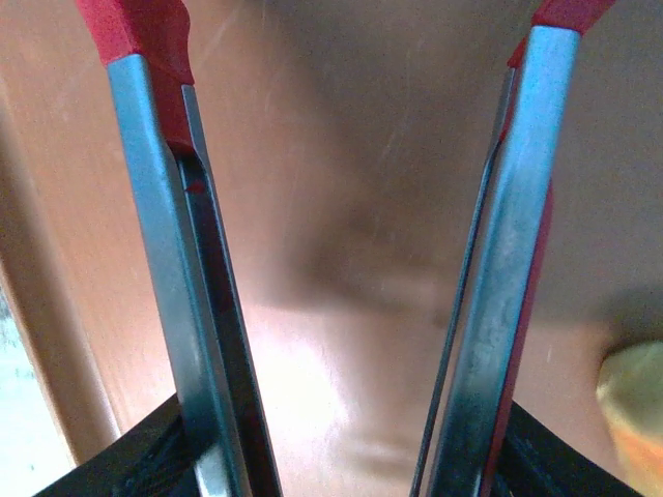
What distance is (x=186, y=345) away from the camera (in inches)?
2.41

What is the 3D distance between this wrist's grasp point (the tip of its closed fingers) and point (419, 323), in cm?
2.9

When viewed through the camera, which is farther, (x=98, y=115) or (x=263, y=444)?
(x=98, y=115)

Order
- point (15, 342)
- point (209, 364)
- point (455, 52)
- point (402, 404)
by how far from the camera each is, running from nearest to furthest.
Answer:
1. point (209, 364)
2. point (455, 52)
3. point (402, 404)
4. point (15, 342)

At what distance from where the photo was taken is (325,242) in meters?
0.11

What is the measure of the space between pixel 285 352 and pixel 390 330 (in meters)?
0.03

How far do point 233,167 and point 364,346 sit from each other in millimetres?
61

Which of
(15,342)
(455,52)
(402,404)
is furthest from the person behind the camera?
(15,342)

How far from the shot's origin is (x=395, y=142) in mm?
99

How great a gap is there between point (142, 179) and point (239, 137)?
0.153 feet

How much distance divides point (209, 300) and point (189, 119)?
31 mm

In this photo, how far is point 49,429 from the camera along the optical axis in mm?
146

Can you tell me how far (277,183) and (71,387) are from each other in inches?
3.75

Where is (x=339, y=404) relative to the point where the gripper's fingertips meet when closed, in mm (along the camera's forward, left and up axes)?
(25, -1, -15)

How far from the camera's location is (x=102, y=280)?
0.12m

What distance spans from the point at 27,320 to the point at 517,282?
134 mm

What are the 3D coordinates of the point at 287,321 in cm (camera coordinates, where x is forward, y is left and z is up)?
(11.6, 1.3, -2.2)

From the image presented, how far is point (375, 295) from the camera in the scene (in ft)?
0.36

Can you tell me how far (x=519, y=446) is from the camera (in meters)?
0.06

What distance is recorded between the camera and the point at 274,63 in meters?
0.10

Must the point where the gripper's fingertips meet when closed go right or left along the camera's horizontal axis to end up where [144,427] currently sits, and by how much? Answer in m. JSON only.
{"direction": "left", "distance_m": 0.032}

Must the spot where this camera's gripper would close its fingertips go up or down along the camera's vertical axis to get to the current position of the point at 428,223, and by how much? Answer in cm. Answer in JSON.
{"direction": "up", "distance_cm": 3.8}

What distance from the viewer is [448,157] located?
0.10 meters

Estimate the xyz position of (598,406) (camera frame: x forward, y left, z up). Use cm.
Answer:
(10.9, -7.2, -4.4)

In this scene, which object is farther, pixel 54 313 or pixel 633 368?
pixel 54 313

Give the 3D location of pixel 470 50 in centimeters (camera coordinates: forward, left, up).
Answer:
(9.1, -3.2, 4.4)

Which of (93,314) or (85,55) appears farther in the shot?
(93,314)
